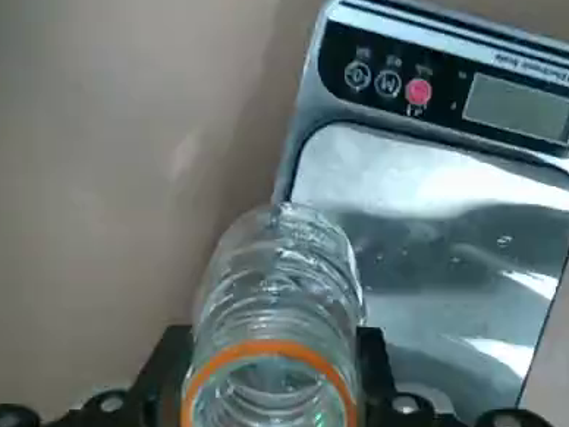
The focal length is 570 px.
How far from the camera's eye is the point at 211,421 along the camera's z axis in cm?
14.6

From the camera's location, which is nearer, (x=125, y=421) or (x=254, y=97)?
(x=125, y=421)

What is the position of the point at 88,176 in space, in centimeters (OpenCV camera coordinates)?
(-9.5, -1.8, 27.9)

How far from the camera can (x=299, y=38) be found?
0.859ft

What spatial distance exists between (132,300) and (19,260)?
0.059 m

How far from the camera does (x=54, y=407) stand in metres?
0.312

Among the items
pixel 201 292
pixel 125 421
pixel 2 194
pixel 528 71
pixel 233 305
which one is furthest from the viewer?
pixel 2 194

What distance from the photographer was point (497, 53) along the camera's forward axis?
0.824 ft

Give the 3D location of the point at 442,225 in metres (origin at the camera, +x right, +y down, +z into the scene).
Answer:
(0.073, 0.005, 0.261)

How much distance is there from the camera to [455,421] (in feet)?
0.376

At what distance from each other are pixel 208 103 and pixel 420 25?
104 millimetres

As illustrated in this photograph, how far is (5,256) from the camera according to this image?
0.949 feet

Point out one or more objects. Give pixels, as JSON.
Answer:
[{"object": "glass bottle", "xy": [273, 374]}]

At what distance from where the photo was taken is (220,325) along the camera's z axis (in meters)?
0.148

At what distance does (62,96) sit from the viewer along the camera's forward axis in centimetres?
26.8

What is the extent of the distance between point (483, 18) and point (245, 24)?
0.369 ft

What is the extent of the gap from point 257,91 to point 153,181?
0.067 meters

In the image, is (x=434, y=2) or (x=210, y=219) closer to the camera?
(x=434, y=2)
